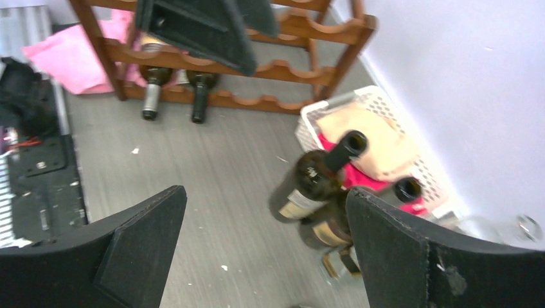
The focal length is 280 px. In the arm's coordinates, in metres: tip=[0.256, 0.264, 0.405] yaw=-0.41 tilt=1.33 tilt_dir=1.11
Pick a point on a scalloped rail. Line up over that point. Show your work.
Scalloped rail: pixel (167, 58)
Spot straight below the gripper: (218, 261)
Gap right in the image ≈ -0.120 m
Gap up in the image ≈ 0.311 m
Image right, in the arm's axes = (cos(yaw), sin(yaw)) = (cos(-0.41), sin(-0.41)) = (0.917, -0.399)
Image up, in the arm's axes = (-sin(yaw), cos(yaw)) = (0.399, 0.917)
Move = gap right * image right + gap up * image up = -0.120 * (0.917, -0.399) + 0.311 * (0.399, 0.917) = (0.014, 0.333) m
New position = tip + move = (0.256, 0.264) + (0.014, 0.333) = (0.270, 0.597) m
Length of the move = sqrt(0.014^2 + 0.333^2) = 0.333 m
Lined up to begin with (within 0.02 m)? 0.333 >= 0.02, so no
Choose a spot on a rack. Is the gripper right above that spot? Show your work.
Rack: pixel (303, 30)
Spot straight below the gripper: (218, 261)
Gap right in the image ≈ 0.088 m
Gap up in the image ≈ 0.307 m
Image right, in the arm's axes = (cos(yaw), sin(yaw)) = (cos(-0.41), sin(-0.41)) = (0.917, -0.399)
Image up, in the arm's axes = (-sin(yaw), cos(yaw)) = (0.399, 0.917)
Move = gap right * image right + gap up * image up = 0.088 * (0.917, -0.399) + 0.307 * (0.399, 0.917) = (0.203, 0.246) m
New position = tip + move = (0.256, 0.264) + (0.203, 0.246) = (0.459, 0.510) m
Length of the move = sqrt(0.203^2 + 0.246^2) = 0.319 m
Lined up (within 0.02 m)? 0.319 >= 0.02, so no
